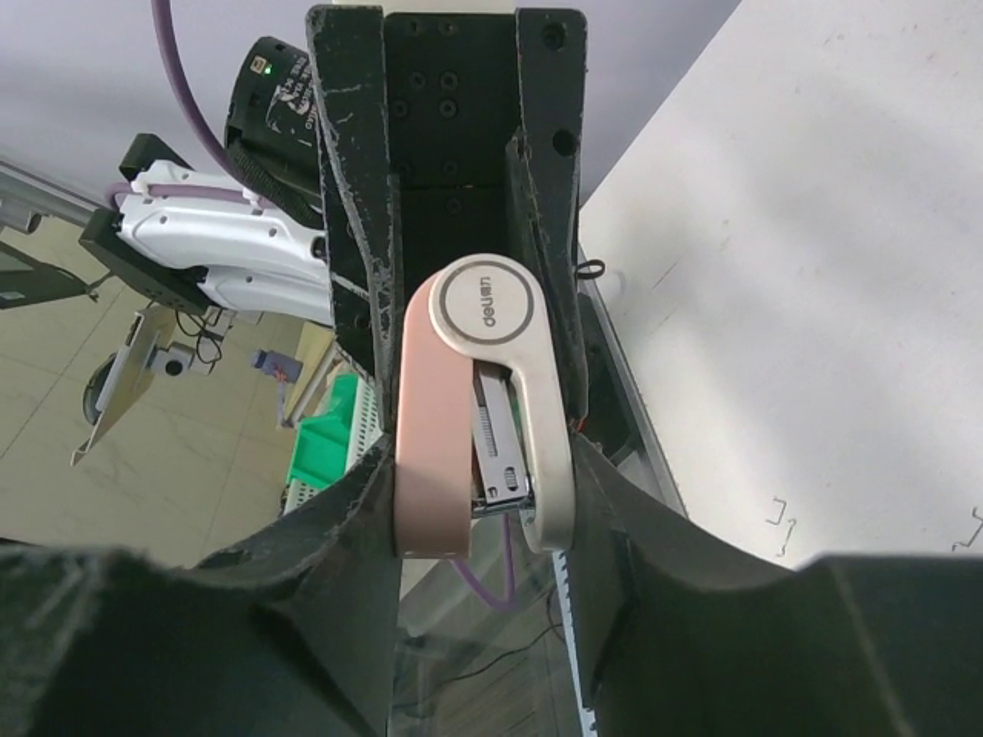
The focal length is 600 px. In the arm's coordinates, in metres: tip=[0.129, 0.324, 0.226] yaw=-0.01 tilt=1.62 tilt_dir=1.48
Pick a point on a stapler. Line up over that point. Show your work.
Stapler: at (475, 415)
Spot straight below the gripper: (945, 627)
Offset right in the image ≈ 0.018 m, after correcting for the viewing angle (in raw pixels, the point is left of the landing spot)
Offset up in the image ≈ -0.010 m, after correcting for the viewing angle (in raw pixels, the point is above the landing spot)
Image right, in the arm's axes = (cos(yaw), sin(yaw)) = (cos(-0.01), sin(-0.01)) = (1.000, -0.010)
Image up, in the arm's axes = (-sin(yaw), cos(yaw)) = (0.010, 1.000)
Move = offset right × image right + offset up × image up = 0.018 × (1.000, -0.010) + (-0.010) × (0.010, 1.000) = (0.018, -0.010) m
New position = tip + move = (0.129, 0.324) + (0.018, -0.010) = (0.147, 0.314) m
Length of the move = √(0.018² + (-0.010)²) = 0.021 m
Lined up already (within 0.02 m)? 0.021 ≥ 0.02, so no
